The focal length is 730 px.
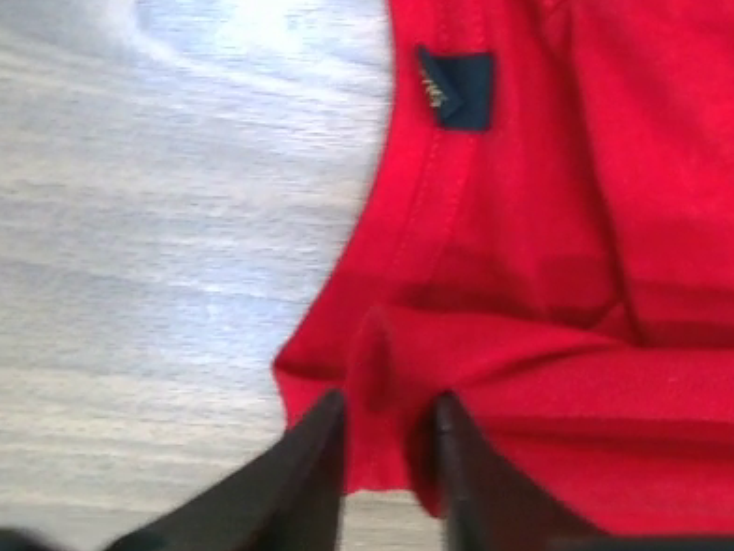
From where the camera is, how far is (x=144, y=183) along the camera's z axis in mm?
180

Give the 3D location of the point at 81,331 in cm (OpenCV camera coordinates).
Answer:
(-7.3, 1.5, 19.3)

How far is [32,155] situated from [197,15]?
0.173 ft

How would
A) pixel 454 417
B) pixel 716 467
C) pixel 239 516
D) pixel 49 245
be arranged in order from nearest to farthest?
pixel 239 516 → pixel 454 417 → pixel 716 467 → pixel 49 245

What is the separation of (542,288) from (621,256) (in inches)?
0.77

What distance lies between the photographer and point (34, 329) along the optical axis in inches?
7.65

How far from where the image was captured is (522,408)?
0.16 m

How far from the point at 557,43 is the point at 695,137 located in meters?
0.04

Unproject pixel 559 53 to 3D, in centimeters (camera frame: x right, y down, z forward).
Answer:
(4.2, -4.8, 15.8)

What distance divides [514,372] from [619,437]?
0.03 meters

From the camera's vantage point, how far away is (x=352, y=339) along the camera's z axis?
177mm

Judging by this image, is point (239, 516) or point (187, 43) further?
point (187, 43)

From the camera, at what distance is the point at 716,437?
0.16 metres

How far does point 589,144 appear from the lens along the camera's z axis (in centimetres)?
16.1

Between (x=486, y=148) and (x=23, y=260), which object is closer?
(x=486, y=148)

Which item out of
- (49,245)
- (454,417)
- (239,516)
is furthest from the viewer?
(49,245)

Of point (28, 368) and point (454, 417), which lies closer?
point (454, 417)

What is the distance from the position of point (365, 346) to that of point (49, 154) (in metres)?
0.09

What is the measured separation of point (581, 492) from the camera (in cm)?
16.4

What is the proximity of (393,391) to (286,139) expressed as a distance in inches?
2.51

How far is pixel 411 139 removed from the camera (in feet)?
0.55

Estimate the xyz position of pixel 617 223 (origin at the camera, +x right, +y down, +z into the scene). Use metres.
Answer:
(0.057, -0.012, 0.164)

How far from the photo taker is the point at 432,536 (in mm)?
203
